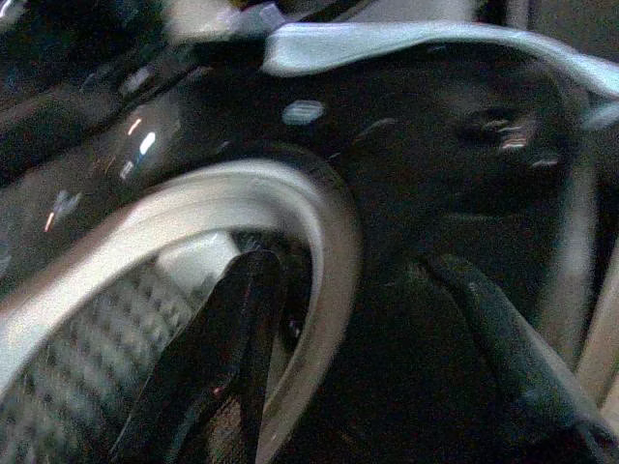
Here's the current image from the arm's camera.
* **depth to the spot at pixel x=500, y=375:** 0.06 metres
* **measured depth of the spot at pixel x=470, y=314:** 0.07 metres
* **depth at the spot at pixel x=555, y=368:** 0.06 metres
